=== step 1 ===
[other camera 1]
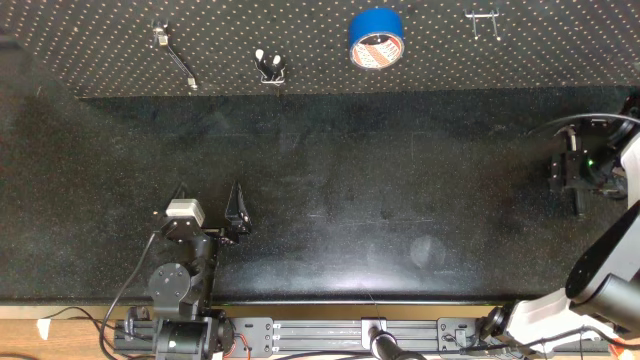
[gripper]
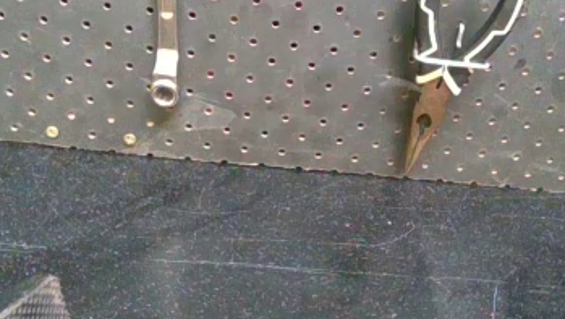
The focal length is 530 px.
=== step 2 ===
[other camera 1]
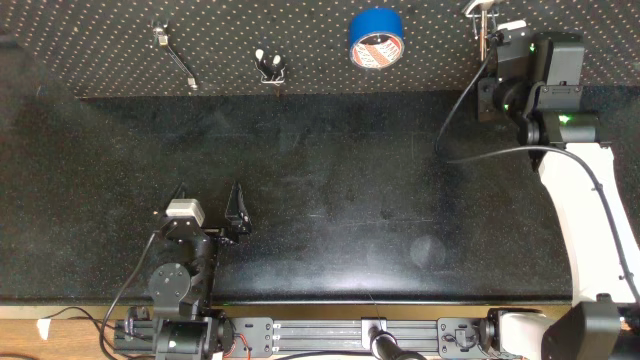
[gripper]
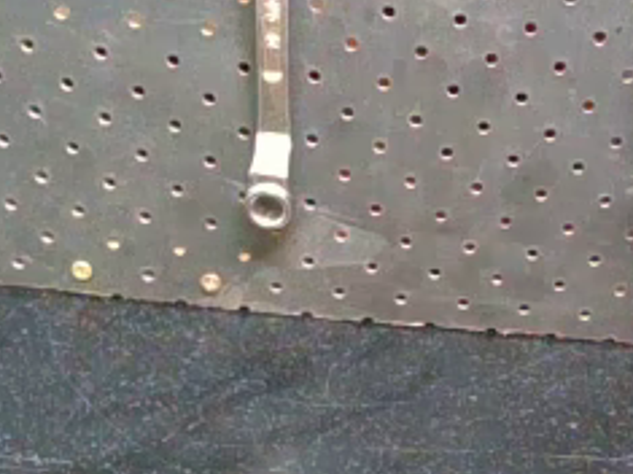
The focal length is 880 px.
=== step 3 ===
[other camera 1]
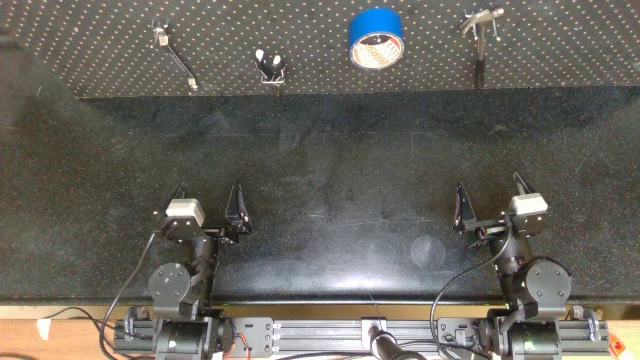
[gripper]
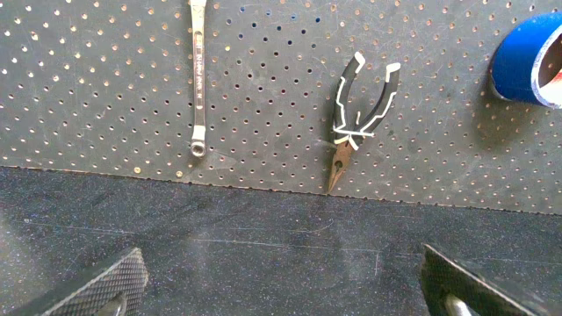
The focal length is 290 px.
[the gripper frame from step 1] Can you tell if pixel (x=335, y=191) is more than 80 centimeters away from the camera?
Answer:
no
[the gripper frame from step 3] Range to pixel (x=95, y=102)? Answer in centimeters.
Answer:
Approximately 32.2 centimeters.
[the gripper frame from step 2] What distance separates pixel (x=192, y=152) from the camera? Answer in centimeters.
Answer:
Roughly 35.8 centimeters from the viewpoint.
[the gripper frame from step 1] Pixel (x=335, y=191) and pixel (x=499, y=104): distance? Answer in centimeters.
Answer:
12.7 centimeters or so.
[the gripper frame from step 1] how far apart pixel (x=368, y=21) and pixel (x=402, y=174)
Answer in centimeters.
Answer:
About 11.8 centimeters.
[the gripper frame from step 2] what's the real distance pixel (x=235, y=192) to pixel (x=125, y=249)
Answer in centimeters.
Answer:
Best guess: 5.4 centimeters.
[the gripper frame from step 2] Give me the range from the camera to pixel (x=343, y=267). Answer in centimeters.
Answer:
That's 37.0 centimeters.
